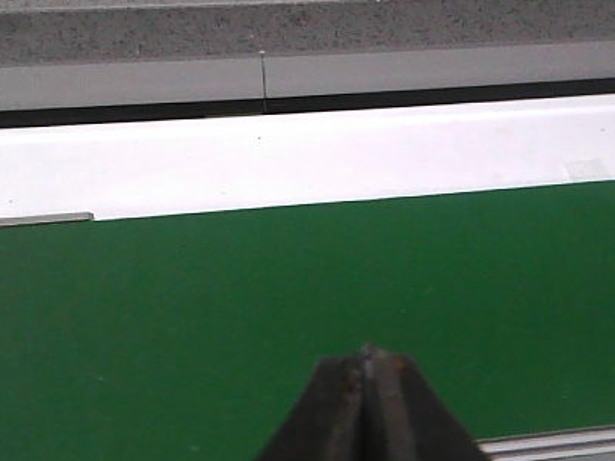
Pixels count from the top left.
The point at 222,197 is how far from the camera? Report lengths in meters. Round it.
about 0.50 meters
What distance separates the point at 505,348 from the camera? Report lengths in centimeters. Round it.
about 34 centimeters
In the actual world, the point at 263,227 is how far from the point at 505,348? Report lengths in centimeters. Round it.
about 14 centimeters
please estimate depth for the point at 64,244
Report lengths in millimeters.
about 387 millimeters
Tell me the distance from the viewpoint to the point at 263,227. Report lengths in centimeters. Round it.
about 39 centimeters
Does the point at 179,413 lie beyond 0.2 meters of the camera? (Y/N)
Y
